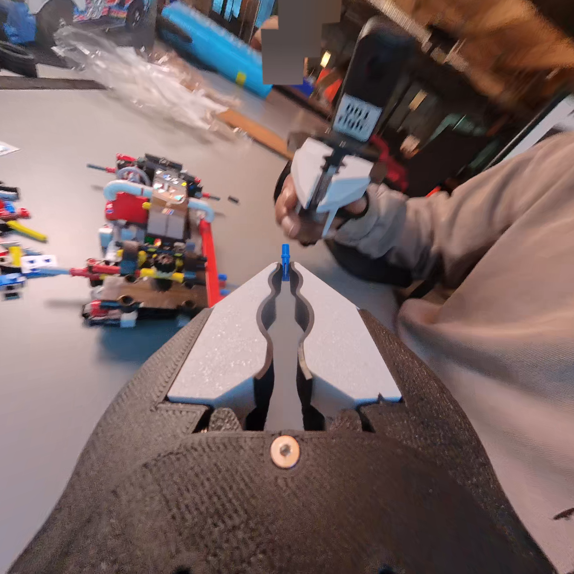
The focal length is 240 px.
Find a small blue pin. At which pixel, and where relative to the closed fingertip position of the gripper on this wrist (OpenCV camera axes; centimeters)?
(285, 255), offset (-0.1, -0.6, 0.0)

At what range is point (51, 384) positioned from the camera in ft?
0.431

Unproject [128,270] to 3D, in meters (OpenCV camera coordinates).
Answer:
(-0.096, -0.010, 0.146)

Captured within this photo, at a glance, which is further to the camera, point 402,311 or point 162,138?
point 162,138

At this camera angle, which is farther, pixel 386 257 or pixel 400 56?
pixel 386 257

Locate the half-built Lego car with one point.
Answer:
(155,242)

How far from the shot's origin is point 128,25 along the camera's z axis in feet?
1.495

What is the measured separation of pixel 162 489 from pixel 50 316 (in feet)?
0.551

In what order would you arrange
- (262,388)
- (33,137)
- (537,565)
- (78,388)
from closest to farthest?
(537,565), (262,388), (78,388), (33,137)

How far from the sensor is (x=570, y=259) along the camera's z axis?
20.5cm

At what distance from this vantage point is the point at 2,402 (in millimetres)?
119

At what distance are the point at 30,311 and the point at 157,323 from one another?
7.1cm

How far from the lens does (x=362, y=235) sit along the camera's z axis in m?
0.332

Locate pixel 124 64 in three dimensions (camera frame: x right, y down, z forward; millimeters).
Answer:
(-256, -351, 380)

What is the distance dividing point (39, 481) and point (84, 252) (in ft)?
0.503

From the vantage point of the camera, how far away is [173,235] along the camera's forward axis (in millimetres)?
165

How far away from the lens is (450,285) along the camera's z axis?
1.247ft

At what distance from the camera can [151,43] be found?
1.684 ft

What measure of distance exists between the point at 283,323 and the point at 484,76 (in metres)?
6.856
